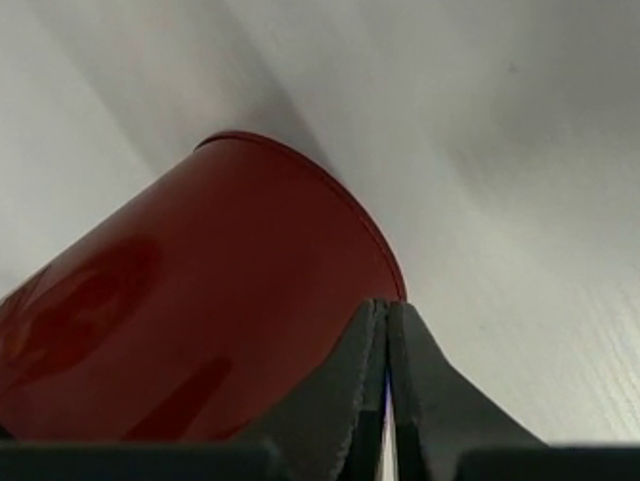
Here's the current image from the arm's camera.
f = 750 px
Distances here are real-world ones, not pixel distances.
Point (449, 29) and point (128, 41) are 113 millimeters apart.
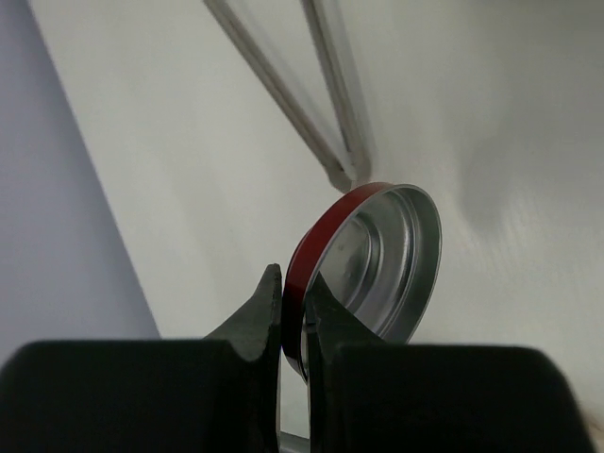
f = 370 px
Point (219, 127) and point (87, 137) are 302 millimeters apart.
